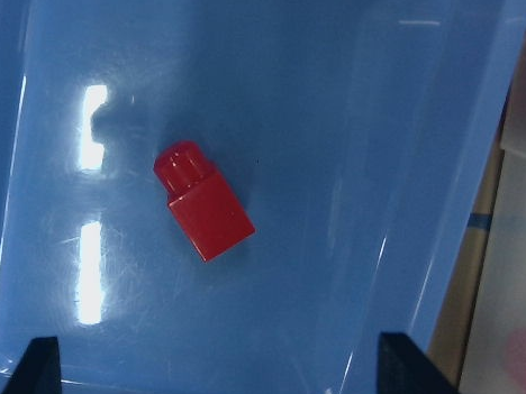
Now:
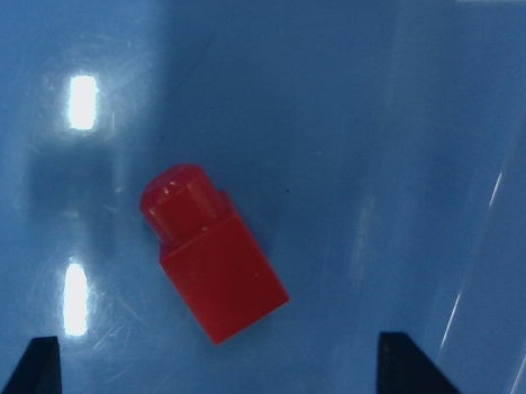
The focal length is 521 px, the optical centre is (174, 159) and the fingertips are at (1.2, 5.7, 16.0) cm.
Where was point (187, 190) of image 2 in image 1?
[185, 157]
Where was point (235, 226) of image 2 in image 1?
[218, 181]
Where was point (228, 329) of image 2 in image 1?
[214, 251]
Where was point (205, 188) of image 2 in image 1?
[197, 156]
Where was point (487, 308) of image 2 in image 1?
[404, 245]
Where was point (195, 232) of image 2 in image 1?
[190, 186]
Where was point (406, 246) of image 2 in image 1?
[345, 202]
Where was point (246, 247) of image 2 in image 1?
[225, 195]
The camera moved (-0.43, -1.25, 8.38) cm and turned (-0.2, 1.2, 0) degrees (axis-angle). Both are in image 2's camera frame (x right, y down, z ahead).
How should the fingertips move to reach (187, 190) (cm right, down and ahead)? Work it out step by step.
Match in image 1: (185, 157)
Lens distortion: small
Without the rotation = (185, 157) rotated by (0.2, -1.2, 0) degrees = (174, 155)
Disparity in y = 155 - 190 = -35 px
Pixels from centre = 155 - 159 = -4 px
Depth = (focal length × move down - pixels from centre × move ahead) / disparity = (521 × (-1.25) - (-4) × 8.38) / (-35) = (-651.25 - (-33.52)) / (-35) = -617.73 / (-35) = 17.6 cm
Right of the camera = (x - centre x) × depth / focal length = (187 - 174) × 17.6 / 521 = 0.4 cm
Down from the camera = (y - centre y) × depth / focal length = (190 - 159) × 17.6 / 521 = 1.0 cm
From the fingertips = (right, down, depth) - fingertips = (0.4, 1.0, 17.6) - (1.2, 5.7, 16.0) = (-0.8, -4.7, 1.6) cm
Would the fingertips close on that exact spot? no
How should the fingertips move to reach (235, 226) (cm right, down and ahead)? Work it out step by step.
Match in image 1: (218, 181)
Lens distortion: small
Without the rotation = (218, 181) rotated by (0.2, -1.2, 0) degrees = (207, 179)
Disparity in y = 179 - 226 = -47 px
Pixels from centre = 179 - 159 = 20 px
Depth = (focal length × move down - pixels from centre × move ahead) / disparity = (521 × (-1.25) - 20 × 8.38) / (-47) = (-651.25 - 167.6) / (-47) = -818.85 / (-47) = 17.4 cm
Right of the camera = (x - centre x) × depth / focal length = (235 - 174) × 17.4 / 521 = 2.0 cm
Down from the camera = (y - centre y) × depth / focal length = (226 - 159) × 17.4 / 521 = 2.2 cm
From the fingertips = (right, down, depth) - fingertips = (2.0, 2.2, 17.4) - (1.2, 5.7, 16.0) = (0.8, -3.5, 1.4) cm
Would the fingertips close on that exact spot? no
